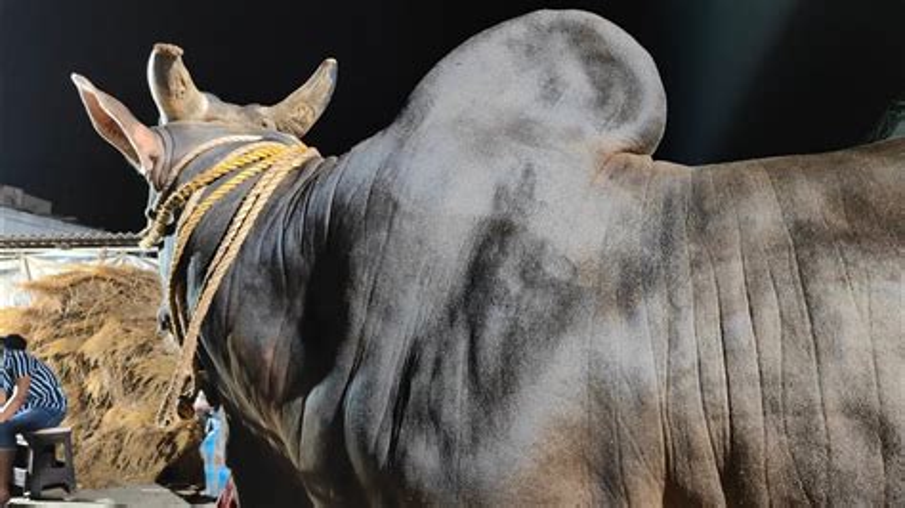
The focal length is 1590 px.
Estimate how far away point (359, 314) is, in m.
2.989
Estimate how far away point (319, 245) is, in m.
3.145
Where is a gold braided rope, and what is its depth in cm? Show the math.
Pixel: (224, 264)
Edge pixels: (157, 423), (285, 148)
Size in the image = sqrt((285 - 157)^2 + (423 - 148)^2) = 303 px
Physical size: about 64.0 cm
Depth = focal length * physical size / size in the image = 1590 * 64.0 / 303 = 335.8 cm
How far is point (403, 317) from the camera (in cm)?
292.1
